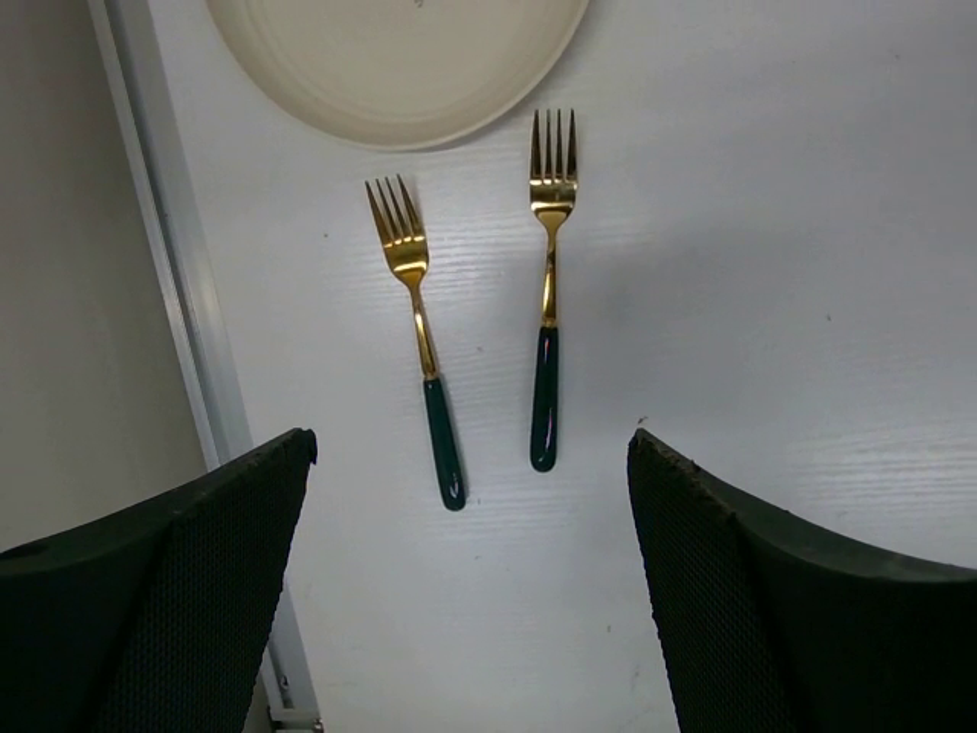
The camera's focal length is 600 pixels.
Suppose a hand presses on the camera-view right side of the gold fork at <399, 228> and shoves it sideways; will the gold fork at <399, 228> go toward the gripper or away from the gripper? away from the gripper
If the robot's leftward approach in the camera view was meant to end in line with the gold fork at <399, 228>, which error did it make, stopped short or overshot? stopped short
